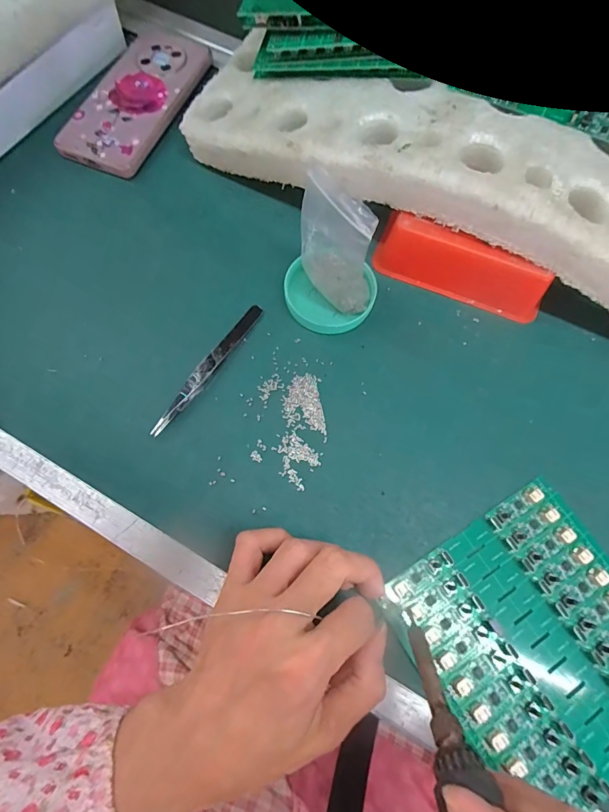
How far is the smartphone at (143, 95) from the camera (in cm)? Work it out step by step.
Edge pixels: (181, 36), (88, 166)
True size parallel to the image plane ≈ 14.0 cm
Apparent size = √((181 - 88)² + (166 - 36)²) = 160 px
Focal length ≈ 400 px
Depth = focal length × true size / apparent size = 400 × 14.0 / 160 = 35.0 cm
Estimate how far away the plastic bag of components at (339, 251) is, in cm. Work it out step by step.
Edge pixels: (310, 171), (360, 313)
True size parallel to the image plane ≈ 9.7 cm
Apparent size = √((360 - 310)² + (313 - 171)²) = 151 px
Depth = focal length × true size / apparent size = 400 × 9.7 / 151 = 25.7 cm
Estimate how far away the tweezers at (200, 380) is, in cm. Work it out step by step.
Edge pixels: (258, 306), (151, 437)
True size parallel to the image plane ≈ 11.6 cm
Apparent size = √((258 - 151)² + (437 - 306)²) = 169 px
Depth = focal length × true size / apparent size = 400 × 11.6 / 169 = 27.5 cm
